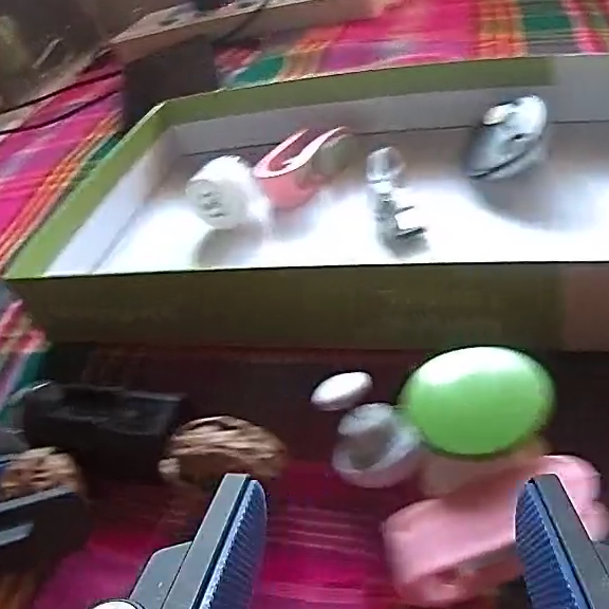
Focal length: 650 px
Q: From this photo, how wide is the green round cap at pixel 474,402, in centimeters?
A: 3.6 centimeters
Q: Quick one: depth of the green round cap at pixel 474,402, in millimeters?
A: 148 millimeters
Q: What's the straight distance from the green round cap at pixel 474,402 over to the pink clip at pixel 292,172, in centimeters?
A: 15.6 centimeters
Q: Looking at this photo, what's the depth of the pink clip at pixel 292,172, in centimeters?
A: 26.6 centimeters
